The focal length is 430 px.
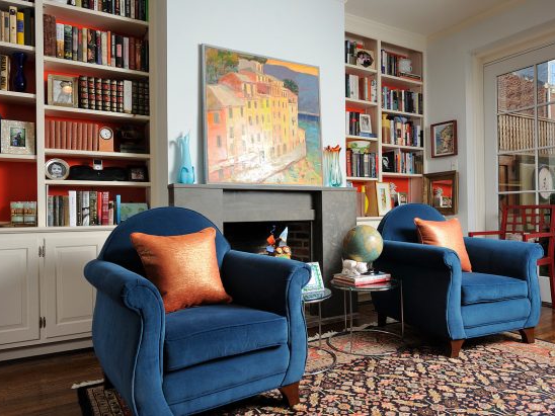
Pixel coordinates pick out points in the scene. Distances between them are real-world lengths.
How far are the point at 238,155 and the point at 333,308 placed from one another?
4.77ft

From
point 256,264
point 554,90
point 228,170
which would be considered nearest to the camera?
point 256,264

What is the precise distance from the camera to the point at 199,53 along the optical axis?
315 centimetres

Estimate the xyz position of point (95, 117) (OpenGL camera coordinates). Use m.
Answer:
(-1.39, 0.69, -3.34)

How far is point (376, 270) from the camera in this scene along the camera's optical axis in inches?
124

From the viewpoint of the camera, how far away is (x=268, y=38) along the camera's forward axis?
3453 mm

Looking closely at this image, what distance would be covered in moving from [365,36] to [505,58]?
1.41m

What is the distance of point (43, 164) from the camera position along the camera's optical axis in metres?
2.96

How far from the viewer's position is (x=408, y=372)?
7.72 ft

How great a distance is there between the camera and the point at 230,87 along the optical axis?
324 centimetres

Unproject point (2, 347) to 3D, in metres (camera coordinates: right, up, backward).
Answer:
(-1.71, -0.87, -2.73)

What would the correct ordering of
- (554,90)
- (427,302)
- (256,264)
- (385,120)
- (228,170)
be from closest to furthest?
1. (256,264)
2. (427,302)
3. (228,170)
4. (554,90)
5. (385,120)

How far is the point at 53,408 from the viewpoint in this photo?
2076 mm

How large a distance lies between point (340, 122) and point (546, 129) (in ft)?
6.37

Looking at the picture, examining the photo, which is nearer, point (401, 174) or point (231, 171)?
point (231, 171)

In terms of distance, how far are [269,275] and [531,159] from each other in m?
3.28

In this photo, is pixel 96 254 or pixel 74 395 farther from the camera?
pixel 96 254

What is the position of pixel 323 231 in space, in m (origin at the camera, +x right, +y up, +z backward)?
(0.37, -0.19, -3.49)

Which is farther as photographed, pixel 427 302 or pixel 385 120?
pixel 385 120

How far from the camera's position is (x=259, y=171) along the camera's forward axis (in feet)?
10.9

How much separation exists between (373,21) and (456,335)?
329 centimetres

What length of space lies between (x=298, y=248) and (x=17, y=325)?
82.9 inches

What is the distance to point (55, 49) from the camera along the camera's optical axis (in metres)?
3.04
